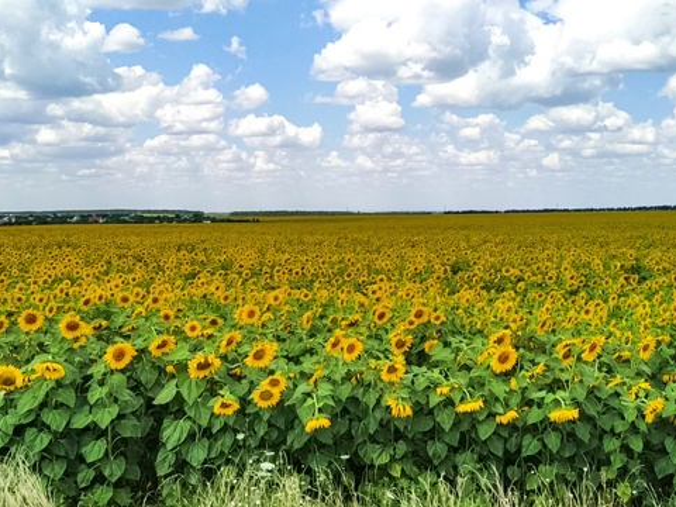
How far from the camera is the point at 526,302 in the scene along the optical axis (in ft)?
33.6

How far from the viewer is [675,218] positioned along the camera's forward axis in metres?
54.6

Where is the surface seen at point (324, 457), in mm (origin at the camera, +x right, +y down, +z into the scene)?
(-93, 1410, 5543)

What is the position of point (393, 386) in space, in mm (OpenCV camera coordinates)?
(384, 922, 5554)

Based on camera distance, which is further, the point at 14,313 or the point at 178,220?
the point at 178,220

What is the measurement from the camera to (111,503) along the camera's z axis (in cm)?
562

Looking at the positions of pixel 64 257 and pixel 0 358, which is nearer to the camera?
pixel 0 358

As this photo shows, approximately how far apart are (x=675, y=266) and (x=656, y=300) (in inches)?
336

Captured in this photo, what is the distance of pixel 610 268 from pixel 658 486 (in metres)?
11.9

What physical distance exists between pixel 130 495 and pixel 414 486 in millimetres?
1997

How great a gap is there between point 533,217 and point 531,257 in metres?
50.2

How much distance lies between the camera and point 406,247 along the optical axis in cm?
2351

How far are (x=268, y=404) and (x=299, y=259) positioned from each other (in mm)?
11585

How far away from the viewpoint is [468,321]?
7405 millimetres

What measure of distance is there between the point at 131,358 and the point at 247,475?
131 centimetres

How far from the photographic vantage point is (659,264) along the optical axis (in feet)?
56.7

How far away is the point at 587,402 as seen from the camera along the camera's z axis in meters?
5.51

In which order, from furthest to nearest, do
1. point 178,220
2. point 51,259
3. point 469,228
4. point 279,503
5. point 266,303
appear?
1. point 178,220
2. point 469,228
3. point 51,259
4. point 266,303
5. point 279,503

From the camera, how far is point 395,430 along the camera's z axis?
5735mm

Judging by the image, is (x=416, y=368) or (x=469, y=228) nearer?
(x=416, y=368)

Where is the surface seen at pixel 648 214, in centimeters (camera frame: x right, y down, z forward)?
(2744, -342, 7166)

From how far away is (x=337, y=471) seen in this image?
5667 mm

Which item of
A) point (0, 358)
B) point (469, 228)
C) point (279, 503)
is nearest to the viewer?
point (279, 503)
